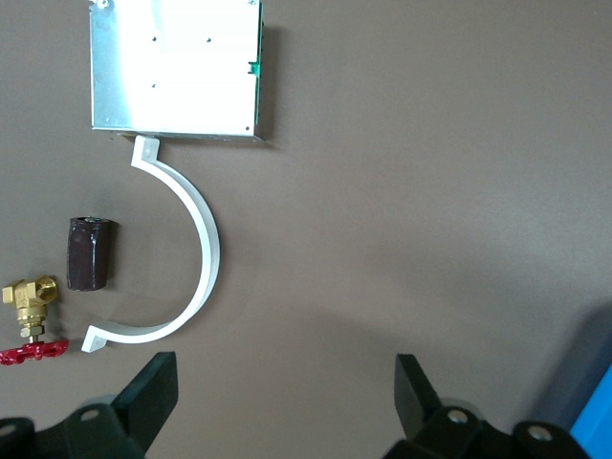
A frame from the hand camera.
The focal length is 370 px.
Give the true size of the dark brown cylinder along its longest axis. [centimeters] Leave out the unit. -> 6.4
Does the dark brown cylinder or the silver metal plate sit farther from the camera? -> dark brown cylinder
